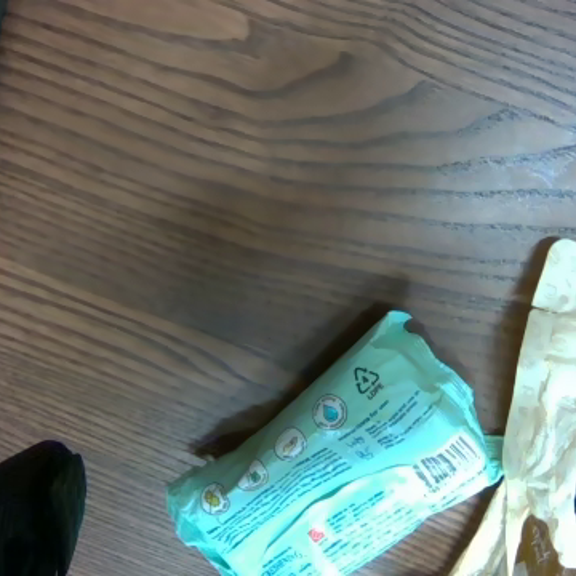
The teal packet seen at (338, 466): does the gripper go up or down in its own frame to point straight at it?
down
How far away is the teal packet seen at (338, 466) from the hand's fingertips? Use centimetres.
10.3 cm
